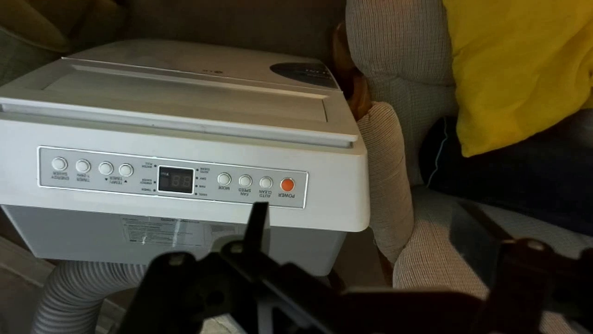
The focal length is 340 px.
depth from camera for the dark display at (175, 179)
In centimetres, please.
About 41.0 centimetres.
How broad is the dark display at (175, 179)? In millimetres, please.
About 40 millimetres.
